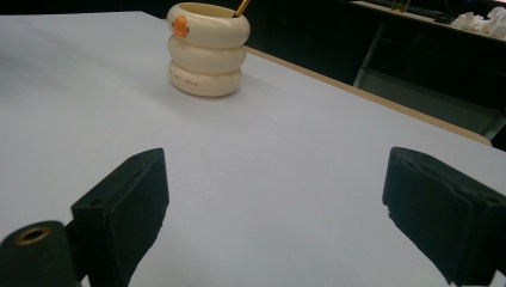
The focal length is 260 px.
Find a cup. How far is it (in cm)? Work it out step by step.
Pixel: (209, 35)
Endpoints: (168, 44), (245, 56)
Size in pixels = sqrt((245 - 168)^2 + (56 - 44)^2) = 78 px
Real size ≈ 9.6 cm
Depth = focal length * real size / size in pixels = 260 * 9.6 / 78 = 32.0 cm
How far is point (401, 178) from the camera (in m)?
0.085
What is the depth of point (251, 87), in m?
0.397
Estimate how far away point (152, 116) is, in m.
0.289
